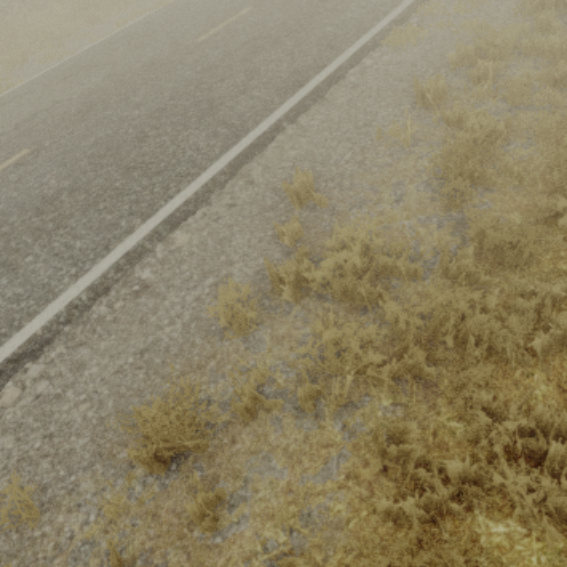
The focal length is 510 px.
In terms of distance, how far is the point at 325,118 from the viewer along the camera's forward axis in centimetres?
742

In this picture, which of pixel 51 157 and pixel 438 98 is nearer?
pixel 438 98

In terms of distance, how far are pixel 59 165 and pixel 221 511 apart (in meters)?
6.02

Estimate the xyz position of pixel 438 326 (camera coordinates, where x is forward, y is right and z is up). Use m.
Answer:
(4.48, 1.37, -0.36)

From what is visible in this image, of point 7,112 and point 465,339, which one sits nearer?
point 465,339

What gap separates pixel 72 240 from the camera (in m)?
6.59

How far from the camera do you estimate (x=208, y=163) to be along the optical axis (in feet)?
23.2

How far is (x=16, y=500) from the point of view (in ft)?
13.8

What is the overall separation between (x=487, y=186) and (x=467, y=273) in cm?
141

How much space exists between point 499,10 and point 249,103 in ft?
16.2

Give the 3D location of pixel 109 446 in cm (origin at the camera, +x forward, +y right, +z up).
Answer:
(470, -145, -133)

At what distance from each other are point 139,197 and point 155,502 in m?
3.98

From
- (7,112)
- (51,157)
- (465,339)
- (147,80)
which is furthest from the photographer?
(7,112)

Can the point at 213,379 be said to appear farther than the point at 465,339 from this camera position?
Yes

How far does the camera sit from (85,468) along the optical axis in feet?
15.2

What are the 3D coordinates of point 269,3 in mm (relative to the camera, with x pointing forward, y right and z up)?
(10908, -325, 6361)

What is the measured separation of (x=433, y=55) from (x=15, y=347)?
7231 millimetres

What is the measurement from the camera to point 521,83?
6440mm

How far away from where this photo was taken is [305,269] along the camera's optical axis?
5058 mm

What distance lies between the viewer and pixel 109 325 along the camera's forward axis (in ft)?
18.7

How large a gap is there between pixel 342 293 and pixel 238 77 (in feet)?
17.8

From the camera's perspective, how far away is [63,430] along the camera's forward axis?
16.2 feet

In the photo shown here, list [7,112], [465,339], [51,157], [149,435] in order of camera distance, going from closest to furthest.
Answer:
[149,435] < [465,339] < [51,157] < [7,112]
